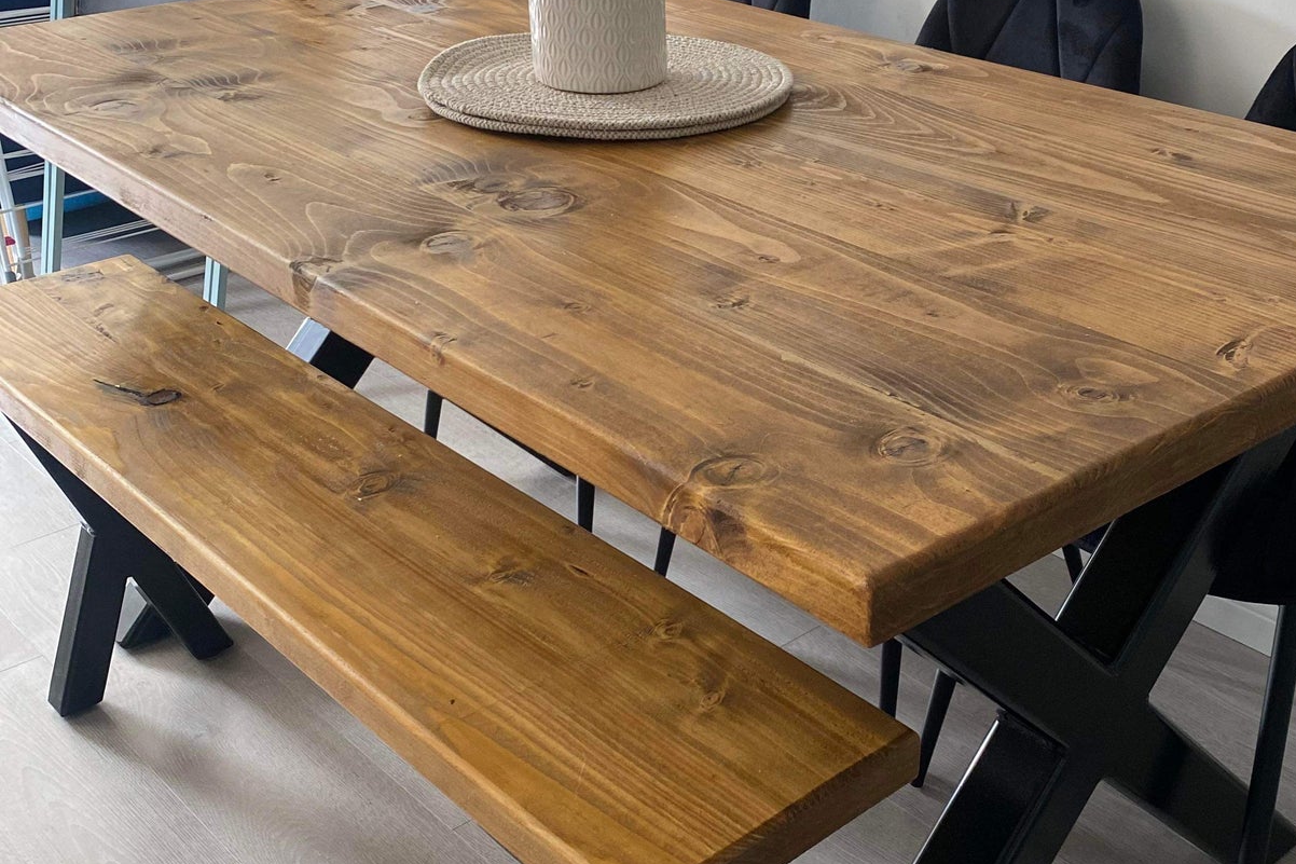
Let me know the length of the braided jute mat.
About 0.38 m

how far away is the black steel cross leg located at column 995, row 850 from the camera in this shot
About 1.85 m

